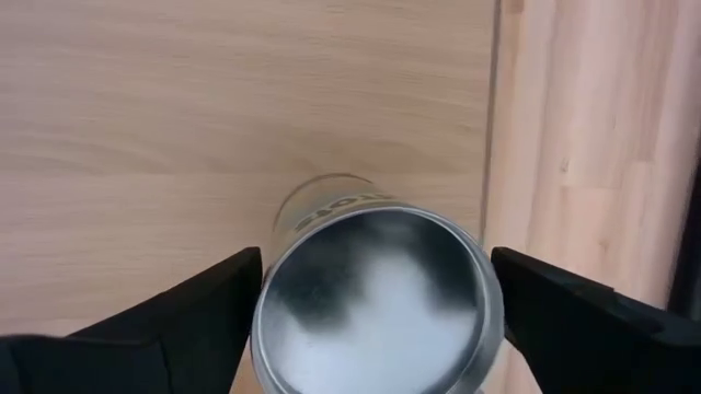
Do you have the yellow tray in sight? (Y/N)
N
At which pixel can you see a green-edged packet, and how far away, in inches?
can't see any green-edged packet
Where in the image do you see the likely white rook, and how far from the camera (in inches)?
not found
